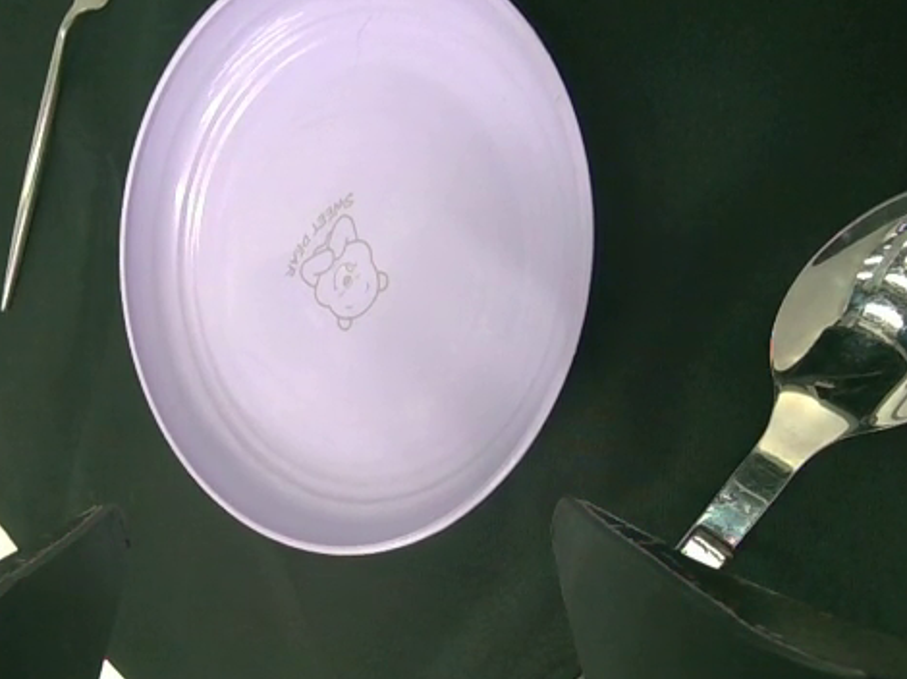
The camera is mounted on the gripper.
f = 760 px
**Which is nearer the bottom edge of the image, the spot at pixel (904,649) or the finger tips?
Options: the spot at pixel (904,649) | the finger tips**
the spot at pixel (904,649)

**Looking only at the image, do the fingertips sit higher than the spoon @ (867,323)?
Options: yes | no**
no

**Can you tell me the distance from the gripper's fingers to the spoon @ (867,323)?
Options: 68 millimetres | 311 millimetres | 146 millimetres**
146 millimetres

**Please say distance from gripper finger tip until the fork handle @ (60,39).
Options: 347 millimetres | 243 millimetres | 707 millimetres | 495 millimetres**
347 millimetres

